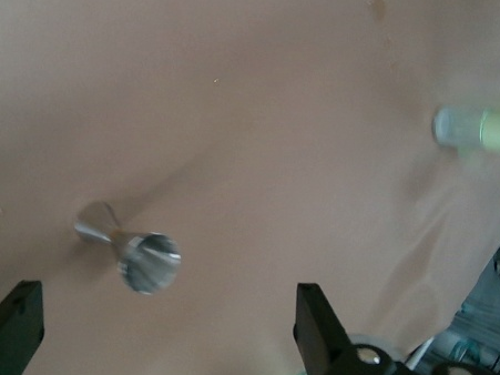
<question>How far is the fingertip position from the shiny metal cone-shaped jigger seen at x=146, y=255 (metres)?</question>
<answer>0.179m</answer>
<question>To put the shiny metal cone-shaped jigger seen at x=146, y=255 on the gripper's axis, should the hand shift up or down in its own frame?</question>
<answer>down</answer>
